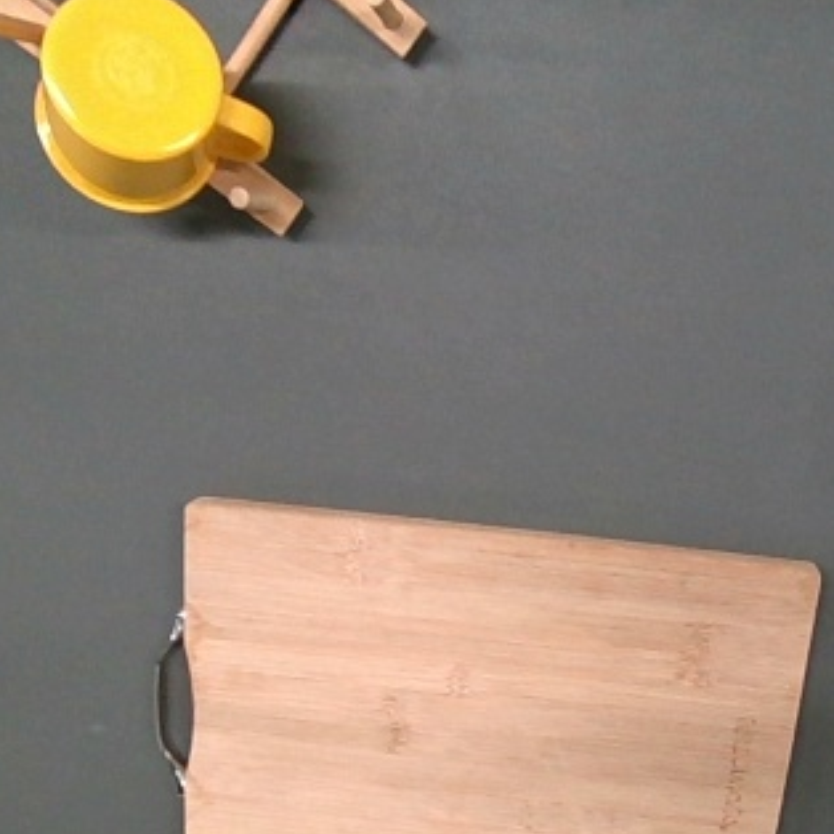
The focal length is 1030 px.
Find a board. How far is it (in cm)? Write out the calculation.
Location: (495, 734)
Edges: (195, 700), (786, 765)
Size in the image = sqrt((786 - 195)^2 + (765 - 700)^2) = 595 px
Actual size: about 32.4 cm
Distance = focal length * actual size / size in the image = 1030 * 32.4 / 595 = 56.1 cm
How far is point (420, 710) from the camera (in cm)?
55.6
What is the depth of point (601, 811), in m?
0.57
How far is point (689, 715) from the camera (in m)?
0.55
